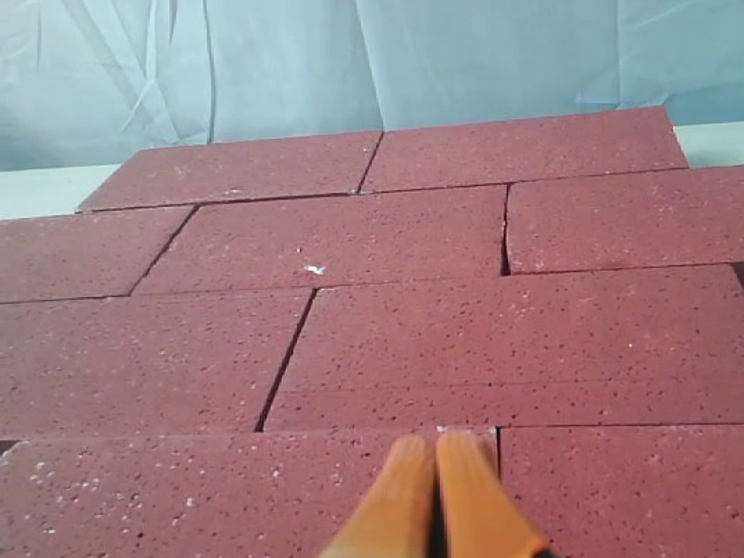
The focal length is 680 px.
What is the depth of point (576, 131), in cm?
55.0
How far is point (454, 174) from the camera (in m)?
0.517
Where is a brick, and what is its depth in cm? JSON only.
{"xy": [633, 139], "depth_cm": 52.5}
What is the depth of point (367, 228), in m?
0.470
